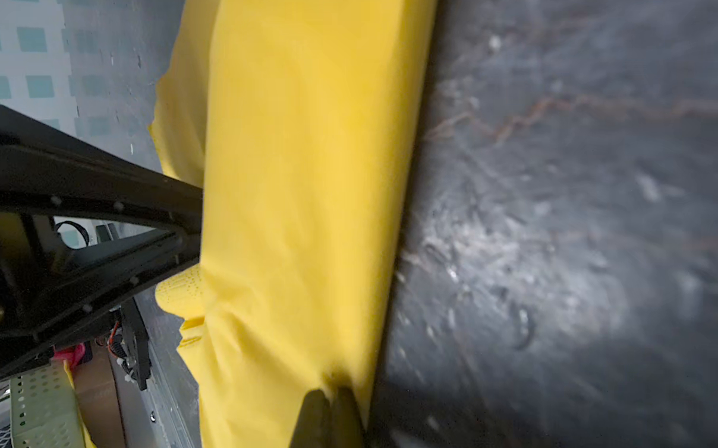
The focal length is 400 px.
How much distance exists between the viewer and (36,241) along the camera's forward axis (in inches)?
4.78

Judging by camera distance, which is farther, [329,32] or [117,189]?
[117,189]

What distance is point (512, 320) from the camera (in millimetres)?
61

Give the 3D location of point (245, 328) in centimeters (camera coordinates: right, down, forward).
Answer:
(-3.3, 2.7, 11.3)

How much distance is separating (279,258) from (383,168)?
3.9cm

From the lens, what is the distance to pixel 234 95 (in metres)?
0.090

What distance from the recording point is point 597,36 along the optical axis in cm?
4.4

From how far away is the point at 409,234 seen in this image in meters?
0.073

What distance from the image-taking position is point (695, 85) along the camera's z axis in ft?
0.129

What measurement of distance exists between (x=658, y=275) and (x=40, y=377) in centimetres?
85.3

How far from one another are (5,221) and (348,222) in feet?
0.339

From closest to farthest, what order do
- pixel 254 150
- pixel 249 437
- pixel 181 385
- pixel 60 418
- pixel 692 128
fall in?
pixel 692 128 < pixel 254 150 < pixel 249 437 < pixel 181 385 < pixel 60 418

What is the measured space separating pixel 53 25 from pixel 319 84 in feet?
2.132

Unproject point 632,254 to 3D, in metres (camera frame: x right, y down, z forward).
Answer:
(0.030, 0.003, 0.047)

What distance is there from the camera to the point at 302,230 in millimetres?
85

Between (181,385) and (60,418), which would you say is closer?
(181,385)

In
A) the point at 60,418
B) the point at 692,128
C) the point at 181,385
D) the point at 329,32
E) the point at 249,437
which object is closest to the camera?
the point at 692,128

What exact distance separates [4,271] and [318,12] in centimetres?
11.2

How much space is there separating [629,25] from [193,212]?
0.383ft

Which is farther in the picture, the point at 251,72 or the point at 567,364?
the point at 251,72

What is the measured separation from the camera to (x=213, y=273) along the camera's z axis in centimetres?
12.2

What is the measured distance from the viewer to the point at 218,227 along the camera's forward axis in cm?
11.3

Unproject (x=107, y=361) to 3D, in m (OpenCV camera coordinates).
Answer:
(-0.452, 0.229, 0.703)
